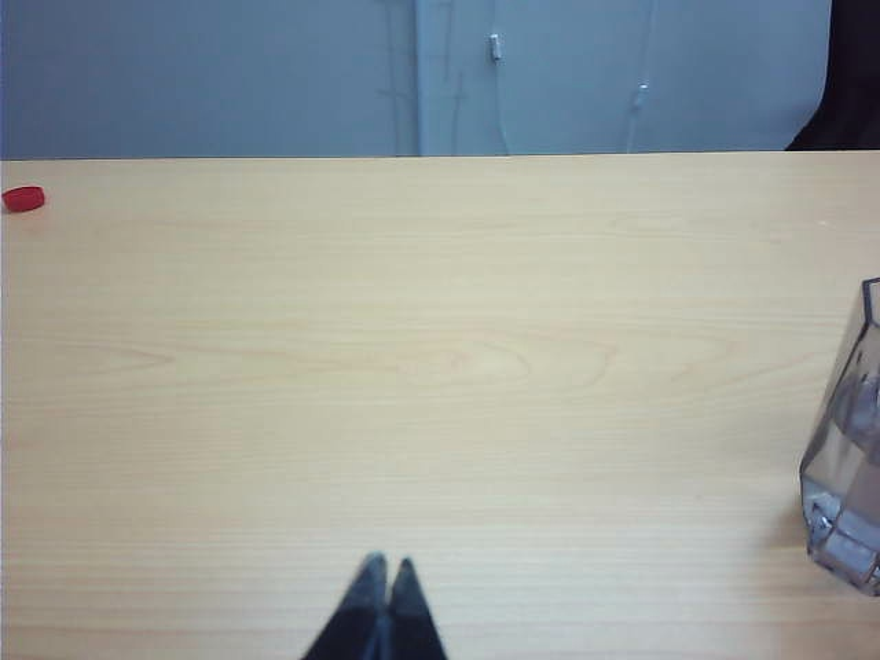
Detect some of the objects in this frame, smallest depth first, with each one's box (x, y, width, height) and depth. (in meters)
- clear glass cup: [800, 278, 80, 317], 0.221 m
- red bottle cap: [3, 186, 42, 26], 0.568 m
- black chair: [788, 0, 92, 151], 1.435 m

